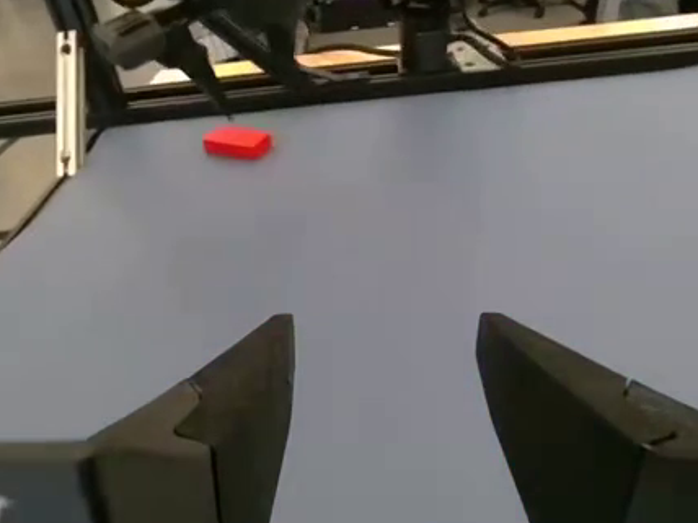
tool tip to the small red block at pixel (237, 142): 40 centimetres
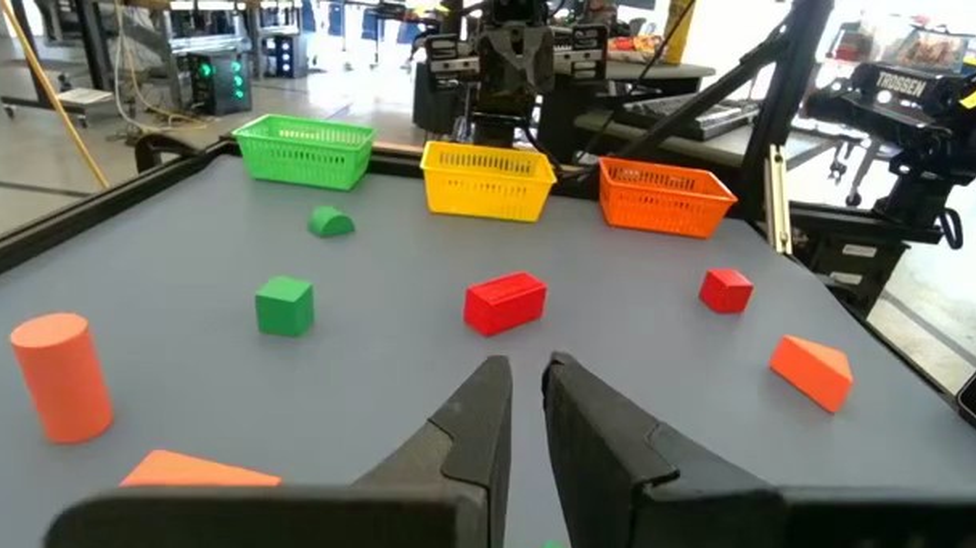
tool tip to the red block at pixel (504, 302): 28 centimetres
